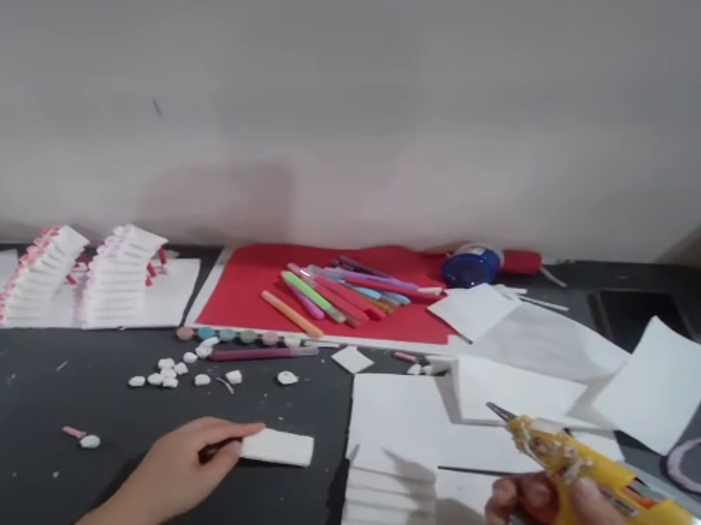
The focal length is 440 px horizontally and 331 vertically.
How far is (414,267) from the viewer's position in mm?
636

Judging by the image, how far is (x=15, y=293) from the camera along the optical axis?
0.547 metres

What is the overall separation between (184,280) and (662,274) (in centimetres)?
62.0

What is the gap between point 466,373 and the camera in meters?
0.438

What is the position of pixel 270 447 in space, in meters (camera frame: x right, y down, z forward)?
(-0.067, 0.212, 0.351)

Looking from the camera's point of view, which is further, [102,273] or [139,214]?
[139,214]

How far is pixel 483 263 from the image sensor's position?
0.590 metres

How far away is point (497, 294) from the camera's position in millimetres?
588

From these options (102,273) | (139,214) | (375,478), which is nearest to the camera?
(375,478)

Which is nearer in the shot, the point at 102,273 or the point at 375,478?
the point at 375,478

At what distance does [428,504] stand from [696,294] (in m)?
0.498

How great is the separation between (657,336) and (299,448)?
0.368 meters

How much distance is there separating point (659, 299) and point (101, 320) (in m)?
0.676

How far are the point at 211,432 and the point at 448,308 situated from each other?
13.60 inches

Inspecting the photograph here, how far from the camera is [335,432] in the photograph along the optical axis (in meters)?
0.392

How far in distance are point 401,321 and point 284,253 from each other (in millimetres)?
224

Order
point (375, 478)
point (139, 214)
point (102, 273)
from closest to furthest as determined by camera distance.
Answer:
point (375, 478) < point (102, 273) < point (139, 214)

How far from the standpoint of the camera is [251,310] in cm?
54.2

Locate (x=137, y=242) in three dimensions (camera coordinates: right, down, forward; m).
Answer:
(-0.282, -0.040, 0.576)

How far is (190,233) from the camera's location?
0.667m

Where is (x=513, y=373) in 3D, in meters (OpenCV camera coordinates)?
(0.152, 0.140, 0.438)

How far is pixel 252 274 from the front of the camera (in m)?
0.611
